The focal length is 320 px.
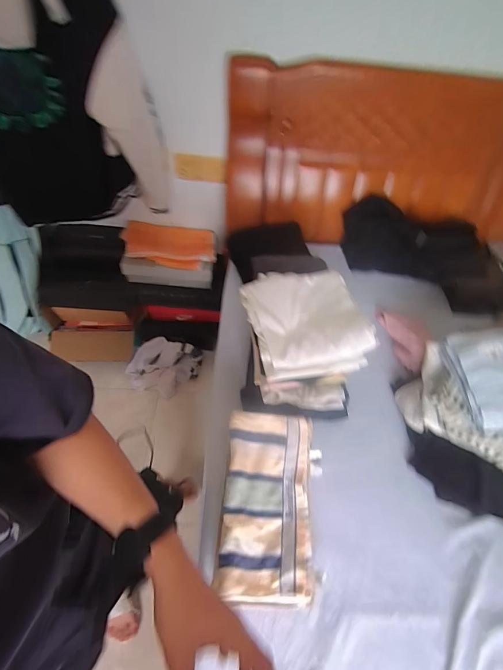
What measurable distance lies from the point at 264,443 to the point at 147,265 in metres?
0.812

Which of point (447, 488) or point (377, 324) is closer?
point (447, 488)

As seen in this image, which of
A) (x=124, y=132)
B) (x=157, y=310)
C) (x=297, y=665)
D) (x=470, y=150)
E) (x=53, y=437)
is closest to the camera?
(x=53, y=437)

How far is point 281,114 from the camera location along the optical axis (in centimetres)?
85.9

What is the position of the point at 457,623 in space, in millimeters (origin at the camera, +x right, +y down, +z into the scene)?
(382, 533, 604)

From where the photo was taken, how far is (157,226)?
124.5 centimetres

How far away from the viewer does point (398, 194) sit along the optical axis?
3.531ft

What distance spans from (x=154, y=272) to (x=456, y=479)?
3.622ft

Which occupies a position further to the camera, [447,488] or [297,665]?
[447,488]

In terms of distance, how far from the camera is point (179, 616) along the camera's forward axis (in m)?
0.281

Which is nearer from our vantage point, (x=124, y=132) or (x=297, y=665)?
(x=297, y=665)

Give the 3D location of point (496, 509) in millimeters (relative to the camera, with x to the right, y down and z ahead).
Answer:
(508, 361, 668)

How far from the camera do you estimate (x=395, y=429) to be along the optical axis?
0.783 m

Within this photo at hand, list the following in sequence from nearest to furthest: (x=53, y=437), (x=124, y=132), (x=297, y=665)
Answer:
(x=53, y=437) < (x=297, y=665) < (x=124, y=132)

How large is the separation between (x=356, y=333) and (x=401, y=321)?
14.93 inches

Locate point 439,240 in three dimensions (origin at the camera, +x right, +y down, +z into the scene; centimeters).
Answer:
(56.6, -28.6, 94.9)

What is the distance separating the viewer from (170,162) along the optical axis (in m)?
0.992

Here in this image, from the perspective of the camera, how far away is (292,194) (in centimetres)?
109.2

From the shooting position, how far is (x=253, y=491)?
660 mm

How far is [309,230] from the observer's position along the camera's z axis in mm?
1216

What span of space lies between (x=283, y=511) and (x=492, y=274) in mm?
927

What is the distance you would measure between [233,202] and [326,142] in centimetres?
37.0

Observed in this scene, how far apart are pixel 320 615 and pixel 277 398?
40.0cm
